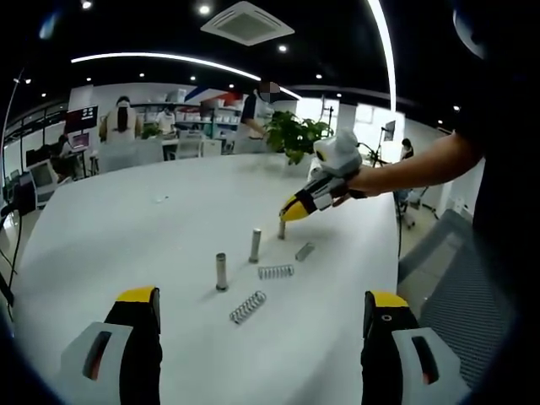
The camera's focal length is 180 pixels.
[request] i need the depth for the surface at (294, 94)
(A) 356.9 centimetres (B) 252.8 centimetres (C) 503.9 centimetres
[reply] C
[request] how far behind the surface at (317, 341), depth-wise, is the surface at (362, 113)?
(A) 127.2 centimetres (B) 71.0 centimetres (C) 407.5 centimetres (D) 227.6 centimetres
[reply] C
[request] Distance between the surface at (153, 286) and the surface at (362, 113) please
(A) 585.3 centimetres (B) 284.5 centimetres
[reply] A
[request] In this picture, how far from the camera is the surface at (257, 164)?
(A) 109.0 centimetres (B) 64.3 centimetres
[reply] A
[request] Let me know how far beyond the surface at (125, 163) the surface at (310, 92) sits along the viewing direction.
(A) 400.2 centimetres (B) 877.4 centimetres
[reply] A
[request] Can you measure the surface at (125, 163) to the surface at (317, 341)?
(A) 186.3 centimetres (B) 117.0 centimetres (C) 73.5 centimetres
[reply] B
[request] Camera-to-surface at (153, 286) range?
(A) 19.3 centimetres (B) 39.4 centimetres (C) 9.5 centimetres
[reply] A
[request] How long would a straight line from the surface at (310, 92) to the surface at (294, 94) be?
(A) 58.4 centimetres (B) 30.7 centimetres (C) 111.1 centimetres (D) 211.4 centimetres
[reply] A
